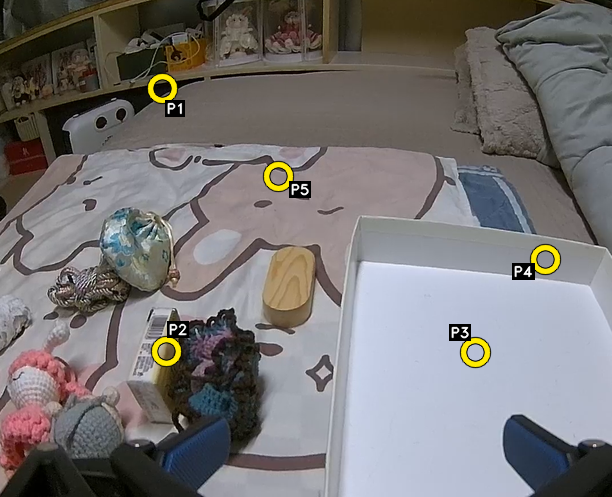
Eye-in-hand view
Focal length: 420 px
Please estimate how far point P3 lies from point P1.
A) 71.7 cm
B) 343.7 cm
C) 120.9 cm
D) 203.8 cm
C
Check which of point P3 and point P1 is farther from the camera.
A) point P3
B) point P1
B
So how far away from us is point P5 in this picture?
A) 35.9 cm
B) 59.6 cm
B
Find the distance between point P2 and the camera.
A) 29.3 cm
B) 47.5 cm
A
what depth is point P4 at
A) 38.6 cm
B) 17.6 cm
A
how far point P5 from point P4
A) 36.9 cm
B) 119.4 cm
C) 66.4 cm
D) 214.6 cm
A
